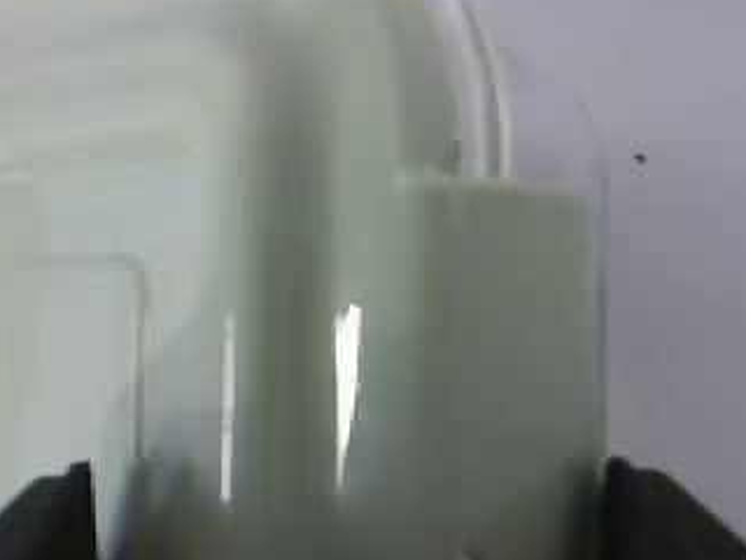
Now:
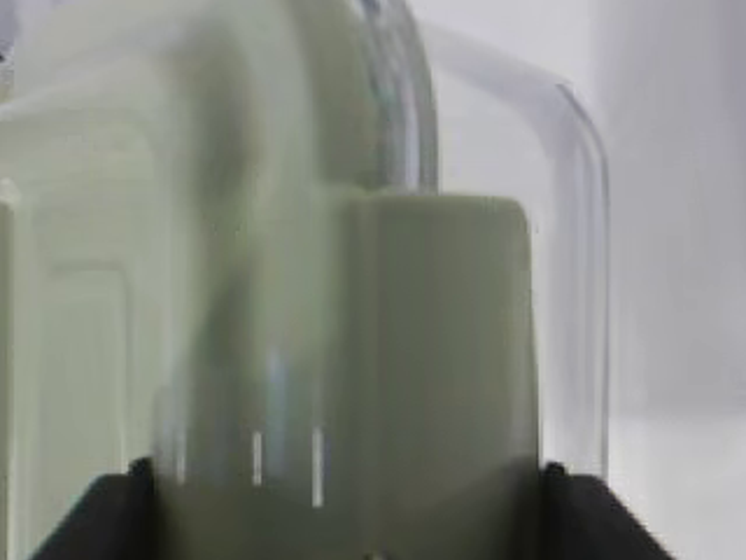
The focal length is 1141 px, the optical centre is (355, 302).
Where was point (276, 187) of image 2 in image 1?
moved
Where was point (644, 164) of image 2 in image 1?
hidden
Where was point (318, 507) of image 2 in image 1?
moved
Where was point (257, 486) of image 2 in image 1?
moved
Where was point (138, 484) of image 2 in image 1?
on the gripper
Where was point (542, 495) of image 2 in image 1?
on the gripper
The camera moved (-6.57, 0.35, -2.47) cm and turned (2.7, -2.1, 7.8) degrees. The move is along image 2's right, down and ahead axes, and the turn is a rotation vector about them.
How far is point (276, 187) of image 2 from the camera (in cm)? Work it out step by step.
In image 1: it moved, so can't triangulate
Estimated depth: about 10.2 cm
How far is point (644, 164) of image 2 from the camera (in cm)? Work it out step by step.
In image 1: hidden, so can't triangulate
Estimated depth: about 22.2 cm
